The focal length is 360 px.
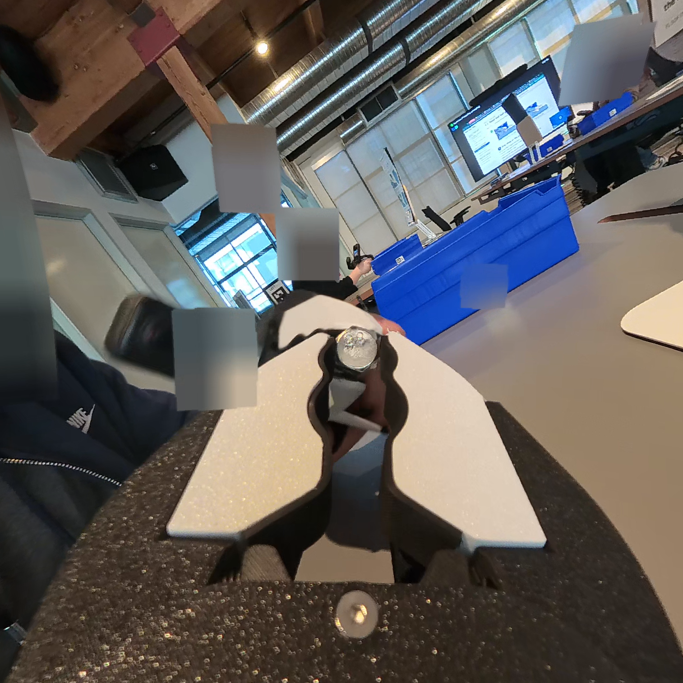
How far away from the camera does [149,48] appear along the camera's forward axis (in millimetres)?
2733

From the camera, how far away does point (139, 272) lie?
10.332ft

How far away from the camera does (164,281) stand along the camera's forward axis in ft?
11.721

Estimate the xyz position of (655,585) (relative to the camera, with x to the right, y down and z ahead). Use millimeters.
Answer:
(113, 88, 122)

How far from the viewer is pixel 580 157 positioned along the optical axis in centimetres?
260.5

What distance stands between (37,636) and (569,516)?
0.086m

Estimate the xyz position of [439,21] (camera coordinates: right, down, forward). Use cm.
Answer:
(119.2, -381.6, 456.6)

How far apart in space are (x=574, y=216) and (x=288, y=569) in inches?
29.92

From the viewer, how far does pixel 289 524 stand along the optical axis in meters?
0.067

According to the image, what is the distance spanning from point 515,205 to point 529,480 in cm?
48.4

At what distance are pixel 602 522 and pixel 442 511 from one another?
0.097ft

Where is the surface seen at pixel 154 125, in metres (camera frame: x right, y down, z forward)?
(-1.955, -2.228, 4.010)

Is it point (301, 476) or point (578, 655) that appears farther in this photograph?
point (301, 476)

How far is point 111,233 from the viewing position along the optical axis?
3.105 meters

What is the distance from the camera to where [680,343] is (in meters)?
0.217

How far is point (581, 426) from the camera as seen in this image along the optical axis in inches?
8.22

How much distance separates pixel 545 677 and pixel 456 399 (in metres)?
0.059

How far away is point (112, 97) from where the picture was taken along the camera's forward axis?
2.850 metres

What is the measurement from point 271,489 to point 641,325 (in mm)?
301
